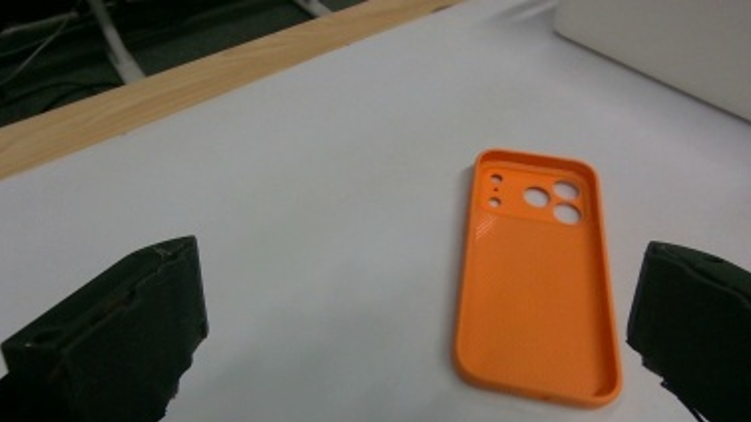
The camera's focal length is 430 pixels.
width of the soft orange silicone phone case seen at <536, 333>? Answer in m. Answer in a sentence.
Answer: The breadth of the soft orange silicone phone case seen at <536, 333> is about 0.075 m.
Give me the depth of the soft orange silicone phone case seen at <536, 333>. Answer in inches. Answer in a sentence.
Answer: The soft orange silicone phone case seen at <536, 333> appears at a camera distance of 8.4 in.
